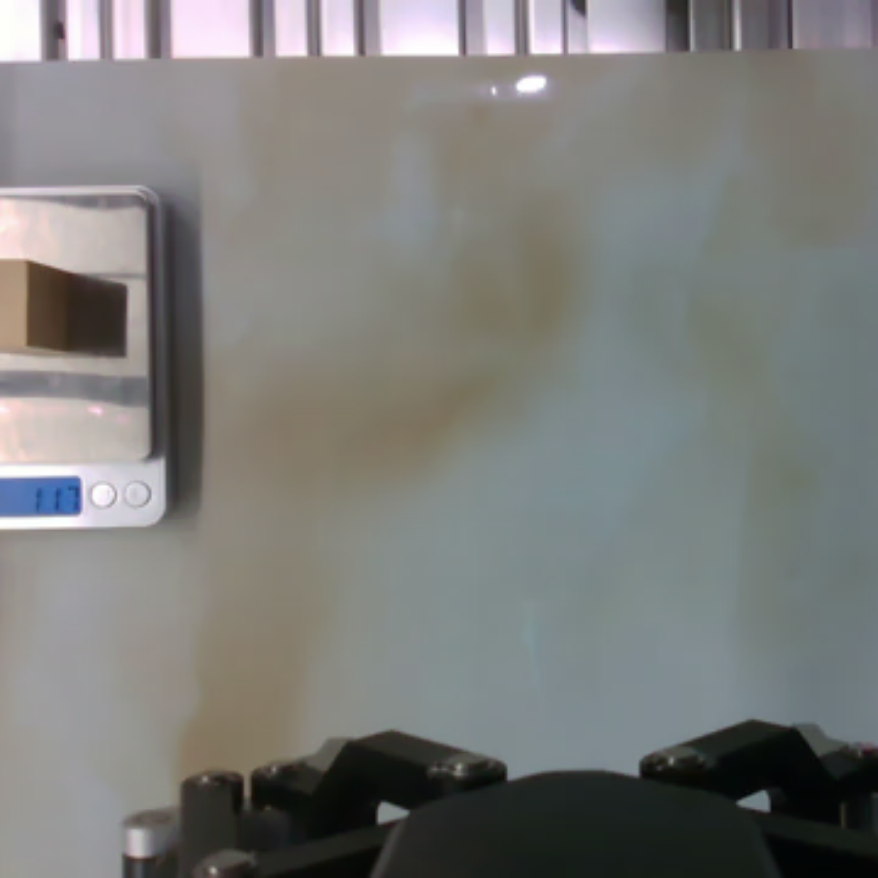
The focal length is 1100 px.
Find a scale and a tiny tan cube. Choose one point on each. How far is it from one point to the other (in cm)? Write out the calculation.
Scale: pixel (25, 437), depth ≈ 40.6 cm
Tiny tan cube: pixel (18, 306), depth ≈ 37.1 cm
Gap in the image plane ≈ 4.7 cm
Depth gap = 40.6 − 37.1 = 3.5 cm
Straight-line distance = √(gap in the image plane² + depth gap²) = √(4.7² + 3.5²) = 5.9 cm
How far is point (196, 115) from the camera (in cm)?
41.9
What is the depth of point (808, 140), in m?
0.423
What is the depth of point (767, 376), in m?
0.423
